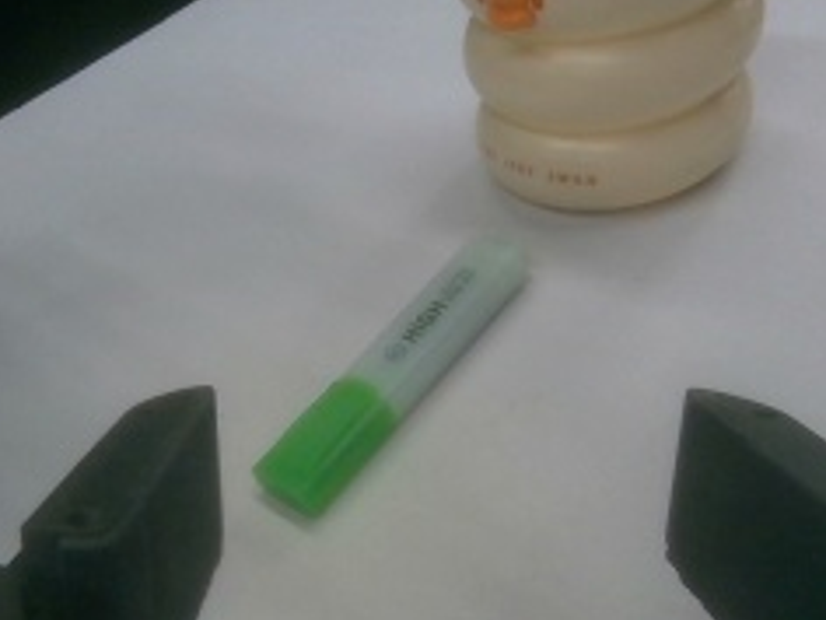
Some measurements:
the green marker est. width:
2 cm
point-to-point distance the cream duck cup near (610, 85)–the green marker near (390, 373):
12 cm
